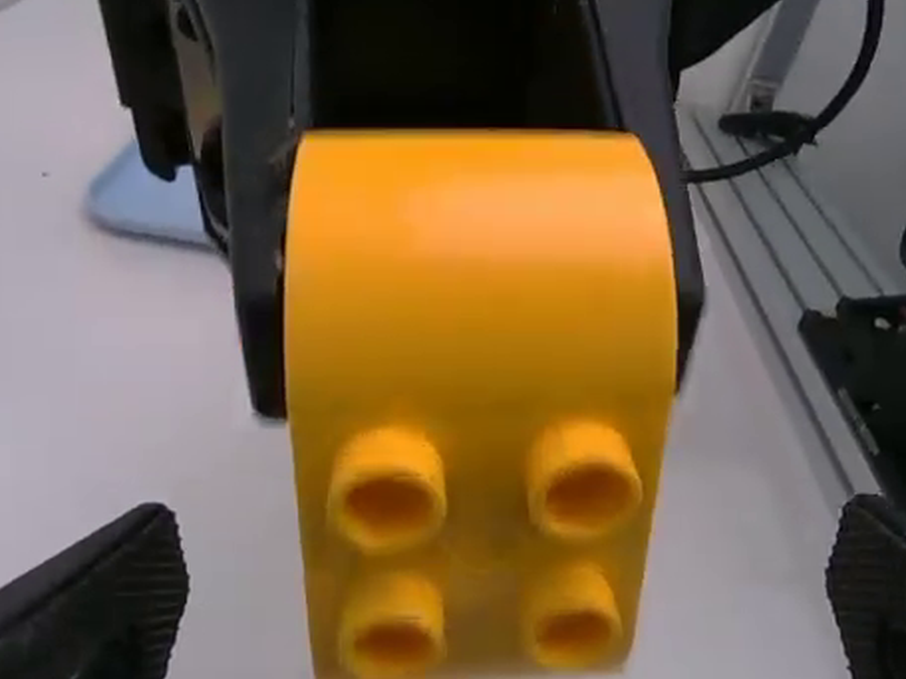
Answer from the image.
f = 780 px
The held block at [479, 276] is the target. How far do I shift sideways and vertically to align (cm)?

left 0.3 centimetres / up 4.4 centimetres

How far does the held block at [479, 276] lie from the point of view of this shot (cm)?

6.3 centimetres

